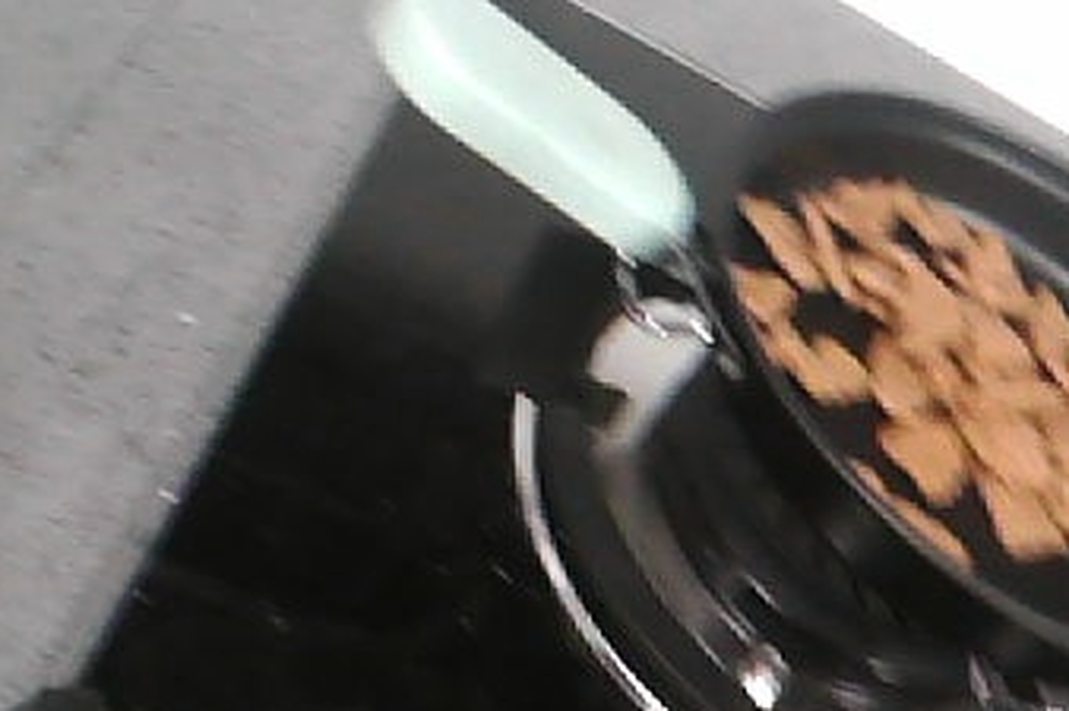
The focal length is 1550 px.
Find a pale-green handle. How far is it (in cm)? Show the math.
Pixel: (501, 93)
Opposite edges: (379, 0), (690, 233)
Apparent span = sqrt((690 - 379)**2 + (233 - 0)**2) = 389 px
Physical span ~ 6.8 cm
Depth = focal length * physical span / apparent span = 1550 * 6.8 / 389 = 27.1 cm
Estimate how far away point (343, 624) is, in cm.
32.0
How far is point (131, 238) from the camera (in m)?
0.359
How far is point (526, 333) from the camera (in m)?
0.347
